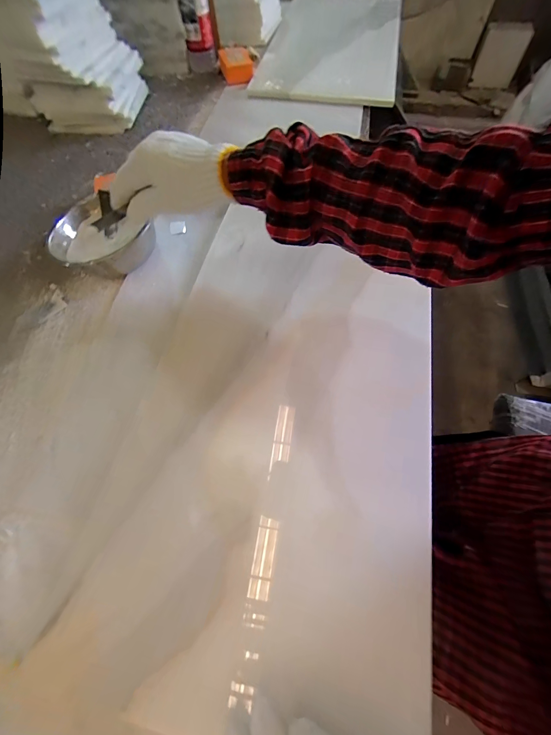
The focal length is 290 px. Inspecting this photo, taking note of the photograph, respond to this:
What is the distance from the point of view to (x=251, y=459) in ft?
0.947

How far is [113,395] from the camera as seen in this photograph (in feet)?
1.085

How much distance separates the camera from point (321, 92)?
118.9 cm

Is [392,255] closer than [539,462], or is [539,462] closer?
[392,255]

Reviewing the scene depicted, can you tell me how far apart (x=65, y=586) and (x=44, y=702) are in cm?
6.9

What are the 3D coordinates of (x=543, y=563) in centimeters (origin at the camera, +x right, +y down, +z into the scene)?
(27.6, 20.2, 29.8)

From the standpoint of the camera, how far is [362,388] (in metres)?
0.309

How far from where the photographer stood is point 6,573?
0.827 ft

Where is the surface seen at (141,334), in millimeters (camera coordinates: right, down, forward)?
(-166, -40, 359)

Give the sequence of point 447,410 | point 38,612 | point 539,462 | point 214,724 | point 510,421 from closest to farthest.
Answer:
1. point 214,724
2. point 38,612
3. point 539,462
4. point 510,421
5. point 447,410

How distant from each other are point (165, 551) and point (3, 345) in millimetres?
340

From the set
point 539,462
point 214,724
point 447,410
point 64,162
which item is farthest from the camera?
point 447,410

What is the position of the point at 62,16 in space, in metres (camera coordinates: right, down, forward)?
(-0.342, -0.563, 0.465)

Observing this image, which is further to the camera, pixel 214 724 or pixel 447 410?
pixel 447 410

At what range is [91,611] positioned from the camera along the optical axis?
235 mm

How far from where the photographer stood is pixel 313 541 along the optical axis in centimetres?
25.6

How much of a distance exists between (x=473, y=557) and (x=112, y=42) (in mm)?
1021

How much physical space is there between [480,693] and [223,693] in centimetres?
24.9

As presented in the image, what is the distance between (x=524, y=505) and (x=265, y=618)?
337mm

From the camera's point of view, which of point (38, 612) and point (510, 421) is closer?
point (38, 612)

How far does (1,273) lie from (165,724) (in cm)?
55.6

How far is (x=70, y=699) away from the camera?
215mm

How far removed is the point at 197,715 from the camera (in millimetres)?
208
